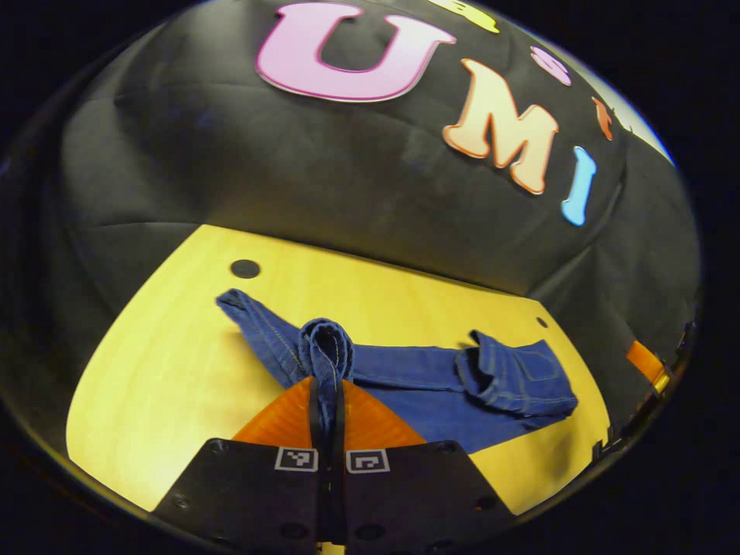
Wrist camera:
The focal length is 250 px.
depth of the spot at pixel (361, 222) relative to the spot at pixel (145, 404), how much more approximately 365 millimetres
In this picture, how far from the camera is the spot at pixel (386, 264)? approximately 587 millimetres
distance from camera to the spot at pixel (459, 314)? approximately 514 millimetres
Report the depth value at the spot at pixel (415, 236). approximately 543 millimetres
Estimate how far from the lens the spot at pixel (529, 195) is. approximately 506 millimetres
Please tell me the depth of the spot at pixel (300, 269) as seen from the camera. approximately 445 millimetres
